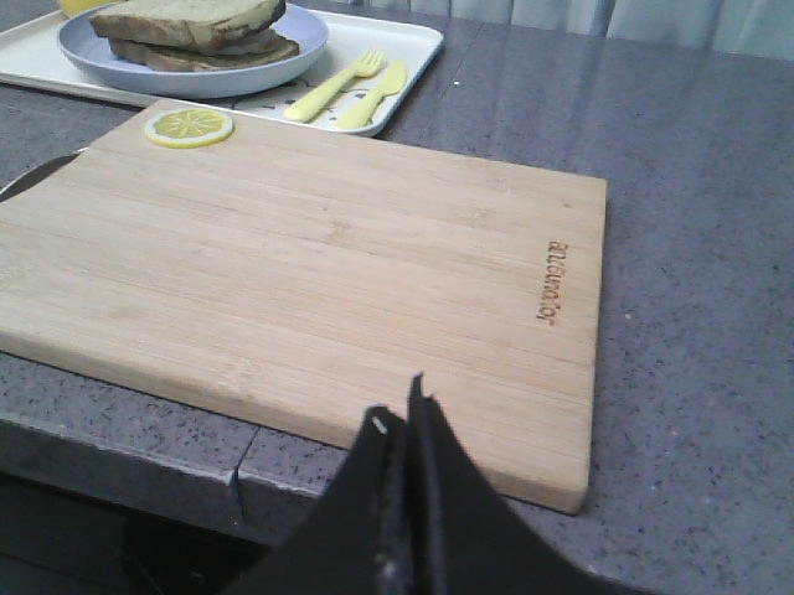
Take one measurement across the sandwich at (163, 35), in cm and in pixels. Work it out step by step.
Physical span ~ 15.0 cm
Edge pixels: (98, 35), (281, 35)
Apparent span = 281 - 98 = 183 px
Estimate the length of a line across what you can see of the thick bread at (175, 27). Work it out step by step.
Physical span ~ 14.9 cm
Edge pixels: (93, 27), (266, 27)
Apparent span = 266 - 93 = 173 px
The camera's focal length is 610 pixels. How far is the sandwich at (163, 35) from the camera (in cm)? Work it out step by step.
Depth = focal length * physical span / apparent span = 610 * 15.0 / 183 = 50.0 cm
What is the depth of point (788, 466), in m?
0.254
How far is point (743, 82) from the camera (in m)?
0.611
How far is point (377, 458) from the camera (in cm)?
9.1
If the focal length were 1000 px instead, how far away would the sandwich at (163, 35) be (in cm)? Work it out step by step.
Depth = focal length * physical span / apparent span = 1000 * 15.0 / 183 = 82.0 cm
